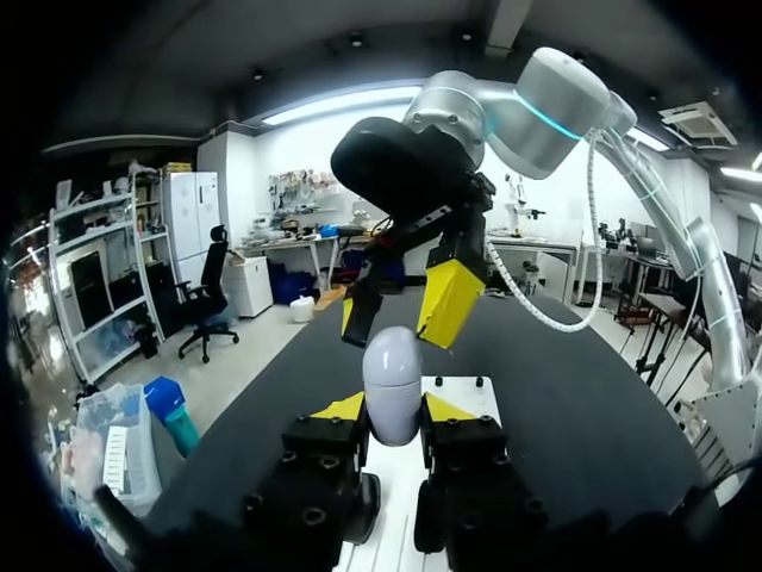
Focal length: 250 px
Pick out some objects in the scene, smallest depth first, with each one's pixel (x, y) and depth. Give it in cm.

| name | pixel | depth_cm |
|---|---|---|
| black office chair | [199, 304] | 174.5 |
| white workbench | [568, 254] | 203.0 |
| white drawer cabinet | [247, 285] | 230.2 |
| white bucket | [301, 309] | 234.3 |
| white workbench | [285, 244] | 266.2 |

